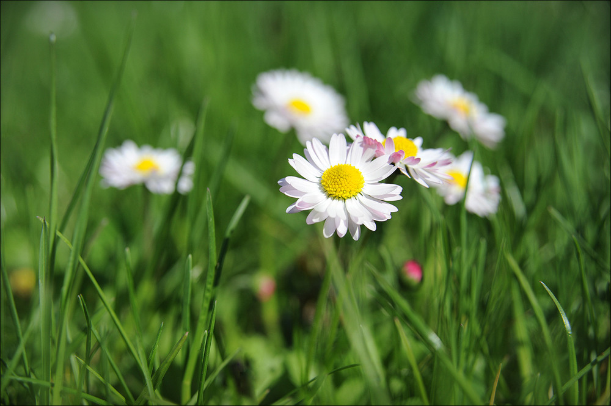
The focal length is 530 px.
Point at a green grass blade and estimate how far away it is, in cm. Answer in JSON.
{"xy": [102, 132], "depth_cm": 10.4}
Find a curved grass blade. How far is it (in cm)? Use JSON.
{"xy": [112, 315], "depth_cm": 9.2}
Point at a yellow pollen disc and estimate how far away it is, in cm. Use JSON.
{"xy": [342, 181], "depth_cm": 9.4}
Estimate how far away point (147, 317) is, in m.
0.13
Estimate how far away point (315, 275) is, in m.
0.15
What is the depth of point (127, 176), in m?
0.14
